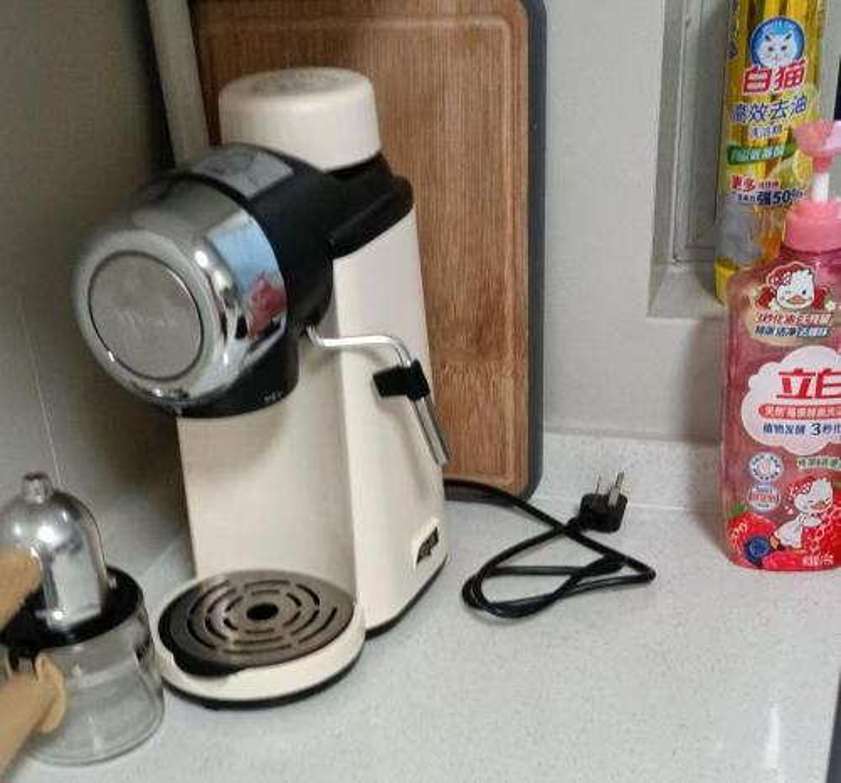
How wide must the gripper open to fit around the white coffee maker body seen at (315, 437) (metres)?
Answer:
0.192m, roughly.
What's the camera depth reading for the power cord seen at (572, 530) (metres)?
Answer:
1.087m from the camera.
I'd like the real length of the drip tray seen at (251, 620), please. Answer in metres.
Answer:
0.107m or so.
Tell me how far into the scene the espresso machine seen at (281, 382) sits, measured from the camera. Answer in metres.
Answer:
The depth is 0.920m.
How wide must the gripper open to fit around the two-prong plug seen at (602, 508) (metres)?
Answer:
It's about 0.028m across.
